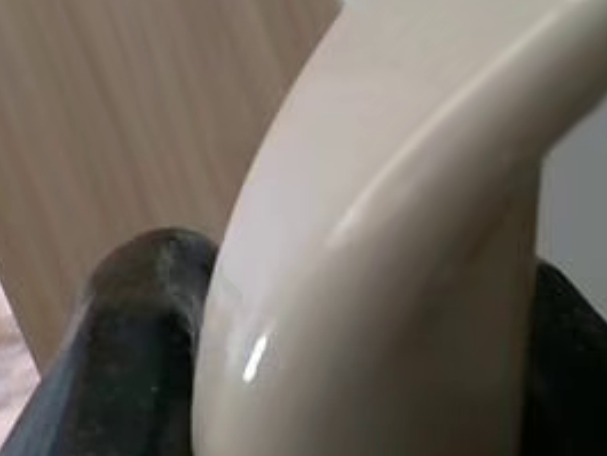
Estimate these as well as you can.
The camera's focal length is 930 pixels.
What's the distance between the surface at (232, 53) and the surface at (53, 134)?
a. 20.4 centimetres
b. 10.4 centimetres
a. 20.4 centimetres
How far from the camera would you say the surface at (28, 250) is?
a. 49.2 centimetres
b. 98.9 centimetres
b. 98.9 centimetres
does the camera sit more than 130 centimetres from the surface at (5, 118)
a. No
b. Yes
a. No
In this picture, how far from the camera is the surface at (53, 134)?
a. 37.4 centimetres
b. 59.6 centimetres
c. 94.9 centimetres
c. 94.9 centimetres
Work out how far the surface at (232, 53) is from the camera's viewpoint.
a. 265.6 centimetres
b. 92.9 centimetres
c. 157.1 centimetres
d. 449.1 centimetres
b. 92.9 centimetres
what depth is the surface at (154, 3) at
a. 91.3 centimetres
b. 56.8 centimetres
a. 91.3 centimetres
